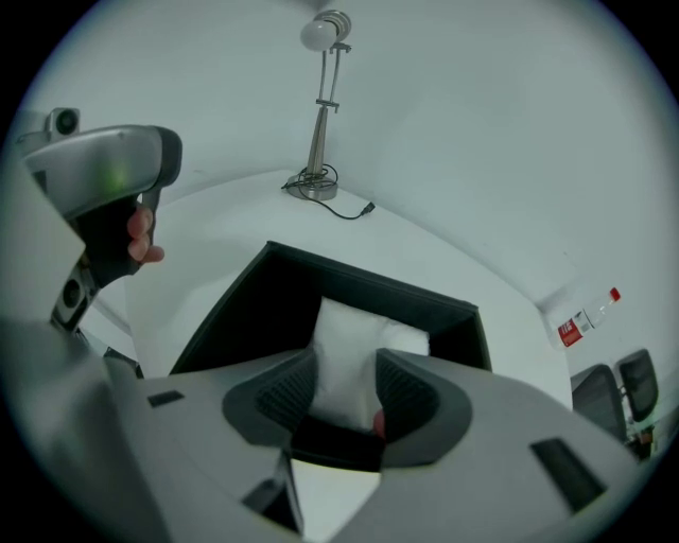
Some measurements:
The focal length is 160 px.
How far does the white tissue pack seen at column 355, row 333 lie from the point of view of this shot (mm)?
119 millimeters
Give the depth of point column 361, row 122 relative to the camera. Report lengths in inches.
15.2 inches
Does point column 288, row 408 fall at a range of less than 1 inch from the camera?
no
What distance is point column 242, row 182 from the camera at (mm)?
438 millimeters
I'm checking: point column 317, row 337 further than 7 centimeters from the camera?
yes
